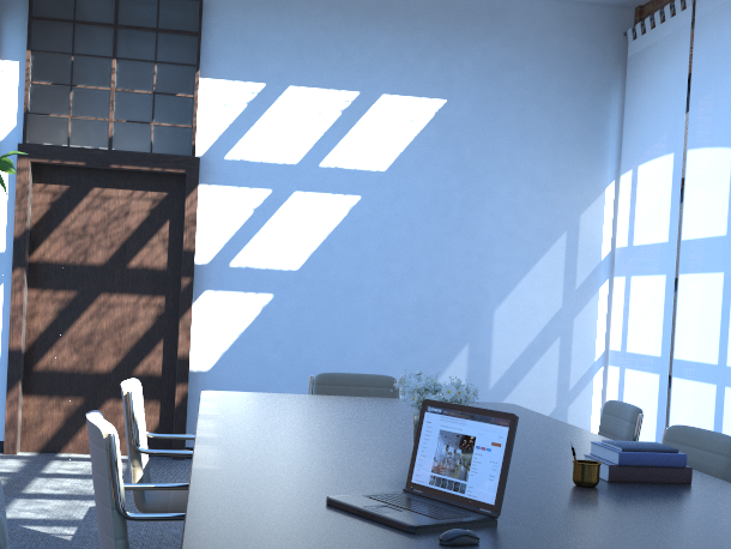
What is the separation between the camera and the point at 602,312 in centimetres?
913

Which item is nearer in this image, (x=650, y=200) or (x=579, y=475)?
(x=579, y=475)

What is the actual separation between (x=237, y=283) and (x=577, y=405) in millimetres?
3077

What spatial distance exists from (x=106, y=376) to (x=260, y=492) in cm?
594

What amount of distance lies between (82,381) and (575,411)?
414cm

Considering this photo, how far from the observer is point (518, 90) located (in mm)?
9051

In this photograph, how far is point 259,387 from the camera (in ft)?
28.5

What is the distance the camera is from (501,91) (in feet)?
29.6

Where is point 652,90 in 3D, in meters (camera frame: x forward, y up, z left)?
(8.51, 1.46, -2.29)

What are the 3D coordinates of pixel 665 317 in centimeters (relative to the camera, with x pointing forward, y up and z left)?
(794, -32, -226)

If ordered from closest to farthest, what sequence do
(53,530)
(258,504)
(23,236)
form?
(258,504) → (53,530) → (23,236)

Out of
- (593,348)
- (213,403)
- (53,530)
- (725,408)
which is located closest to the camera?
(213,403)

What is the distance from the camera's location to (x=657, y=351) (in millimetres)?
8043

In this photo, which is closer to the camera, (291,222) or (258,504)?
(258,504)

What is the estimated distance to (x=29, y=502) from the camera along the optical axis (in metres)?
6.52

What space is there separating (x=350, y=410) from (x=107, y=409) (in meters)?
3.90

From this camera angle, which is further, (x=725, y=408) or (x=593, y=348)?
(x=593, y=348)

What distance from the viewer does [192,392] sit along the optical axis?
862cm

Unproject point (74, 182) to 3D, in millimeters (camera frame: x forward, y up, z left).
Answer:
(8577, 726, 2317)

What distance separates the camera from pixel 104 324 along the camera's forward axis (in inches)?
338

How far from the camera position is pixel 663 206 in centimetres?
814

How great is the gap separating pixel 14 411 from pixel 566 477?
234 inches

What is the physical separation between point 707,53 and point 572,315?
253 cm
